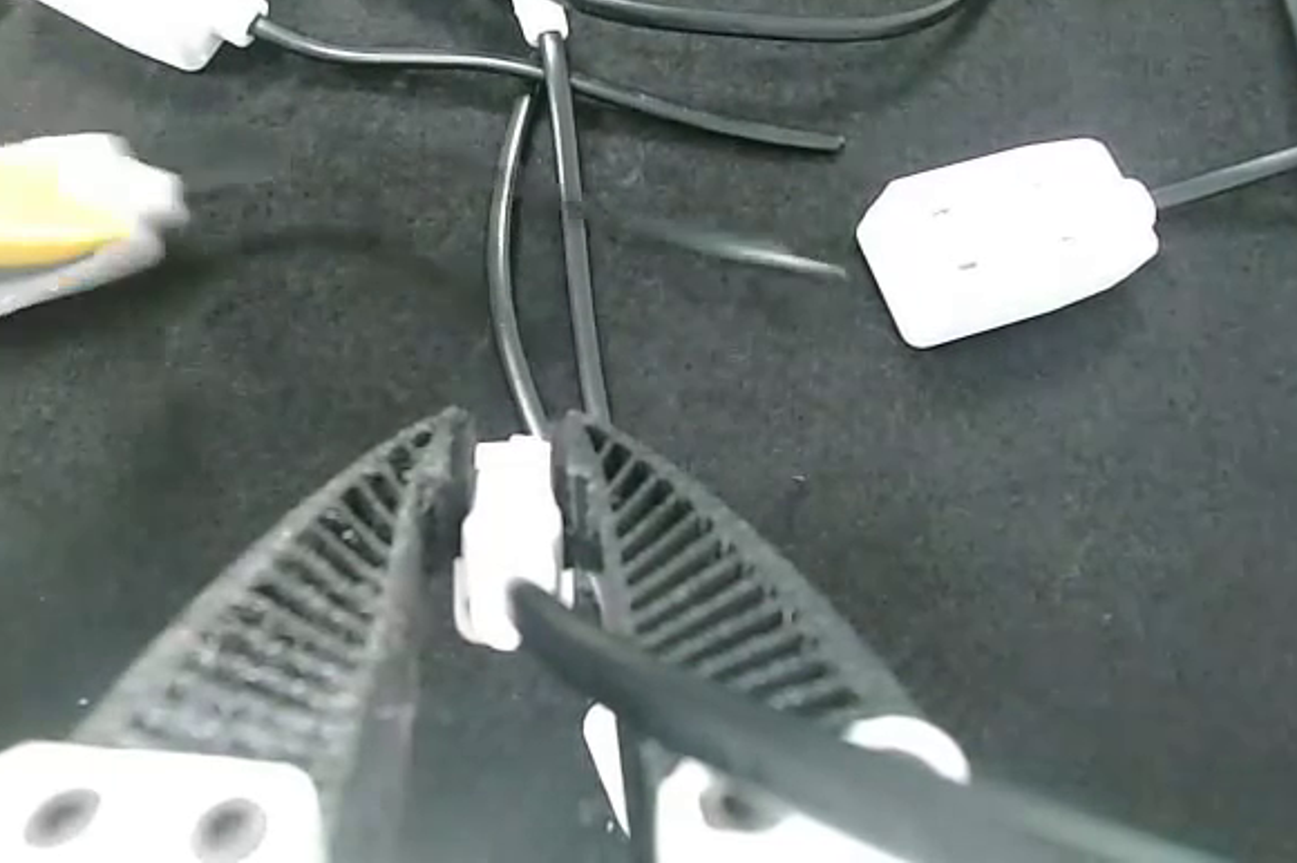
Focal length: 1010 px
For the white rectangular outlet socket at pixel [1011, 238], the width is 1.3 inches.
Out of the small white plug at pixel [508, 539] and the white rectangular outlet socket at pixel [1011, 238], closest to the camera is the small white plug.
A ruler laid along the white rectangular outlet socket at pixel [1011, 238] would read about 2.1 inches.
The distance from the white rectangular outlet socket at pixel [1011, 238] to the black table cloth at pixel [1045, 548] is 2.3 inches.
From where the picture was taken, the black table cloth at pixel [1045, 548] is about 7.4 inches away.
